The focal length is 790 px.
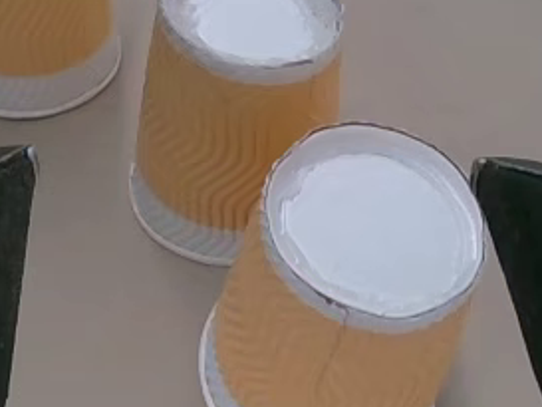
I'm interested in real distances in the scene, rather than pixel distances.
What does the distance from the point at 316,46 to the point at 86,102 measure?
113mm

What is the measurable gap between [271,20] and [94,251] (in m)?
0.098

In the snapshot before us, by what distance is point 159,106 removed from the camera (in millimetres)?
238

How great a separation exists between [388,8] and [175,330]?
0.192 metres

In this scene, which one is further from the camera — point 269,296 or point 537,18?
point 537,18

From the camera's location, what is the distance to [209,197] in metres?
0.249

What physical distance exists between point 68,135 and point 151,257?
62mm

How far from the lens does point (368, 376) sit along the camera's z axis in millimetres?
193

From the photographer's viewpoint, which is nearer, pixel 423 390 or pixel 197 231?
pixel 423 390

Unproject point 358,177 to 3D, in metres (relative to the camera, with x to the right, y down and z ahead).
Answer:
(0.021, -0.007, 0.194)

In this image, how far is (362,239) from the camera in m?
0.183

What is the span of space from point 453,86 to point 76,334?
0.616ft

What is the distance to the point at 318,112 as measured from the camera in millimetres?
238

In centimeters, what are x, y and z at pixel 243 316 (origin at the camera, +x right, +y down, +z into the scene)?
(-0.7, 2.9, 20.4)

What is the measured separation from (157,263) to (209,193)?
32 millimetres

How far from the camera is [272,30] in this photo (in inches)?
8.69

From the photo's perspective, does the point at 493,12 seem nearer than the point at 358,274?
No

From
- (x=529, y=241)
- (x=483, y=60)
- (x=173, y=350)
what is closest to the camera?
(x=529, y=241)

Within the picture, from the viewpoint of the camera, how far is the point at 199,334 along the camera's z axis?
24.8cm

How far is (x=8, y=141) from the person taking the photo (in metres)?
0.282

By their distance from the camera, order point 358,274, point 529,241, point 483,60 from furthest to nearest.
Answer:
point 483,60, point 358,274, point 529,241

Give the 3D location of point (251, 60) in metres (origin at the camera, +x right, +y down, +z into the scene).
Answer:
(-0.006, -0.039, 0.214)

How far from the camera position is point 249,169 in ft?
0.793
